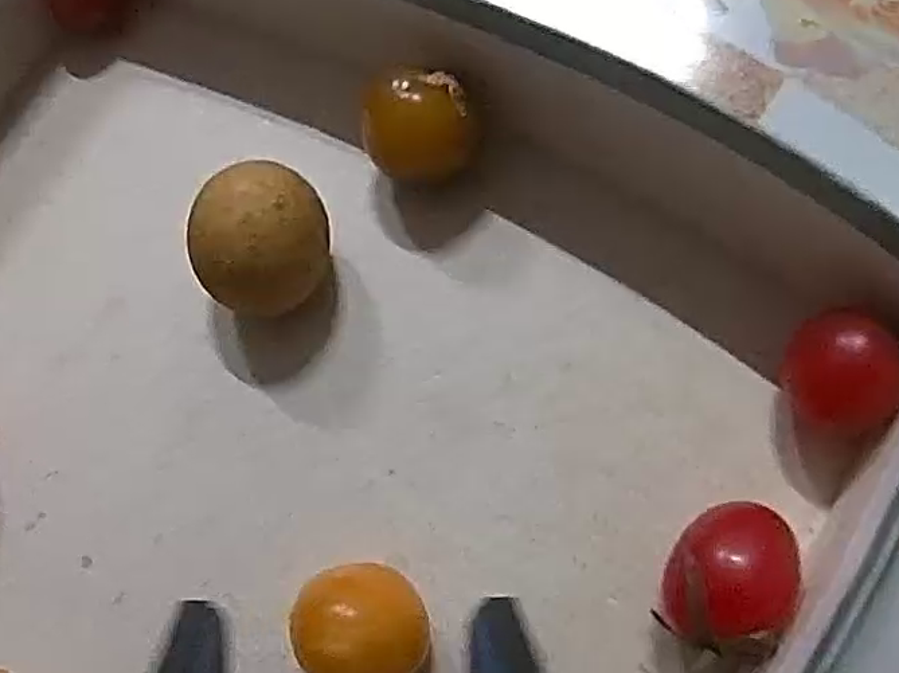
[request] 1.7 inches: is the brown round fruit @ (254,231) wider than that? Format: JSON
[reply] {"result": false}
